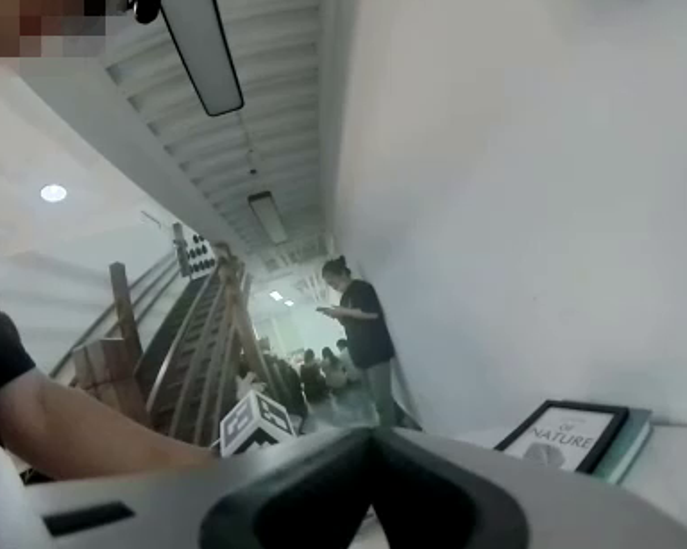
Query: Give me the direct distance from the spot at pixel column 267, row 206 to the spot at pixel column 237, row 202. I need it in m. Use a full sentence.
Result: A string stretched from the spot at pixel column 267, row 206 to the spot at pixel column 237, row 202 would measure 0.586 m.
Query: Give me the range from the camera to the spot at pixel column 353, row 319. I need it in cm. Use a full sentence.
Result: The spot at pixel column 353, row 319 appears at a camera distance of 203.3 cm.
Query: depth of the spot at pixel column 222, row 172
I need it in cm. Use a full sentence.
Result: The spot at pixel column 222, row 172 appears at a camera distance of 226.4 cm.
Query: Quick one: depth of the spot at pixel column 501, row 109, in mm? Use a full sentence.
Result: The depth of the spot at pixel column 501, row 109 is 415 mm.
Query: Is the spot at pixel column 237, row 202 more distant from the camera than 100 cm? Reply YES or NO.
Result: YES
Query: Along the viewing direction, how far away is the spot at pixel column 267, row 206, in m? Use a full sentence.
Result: The spot at pixel column 267, row 206 lies at roughly 2.482 m from the camera.
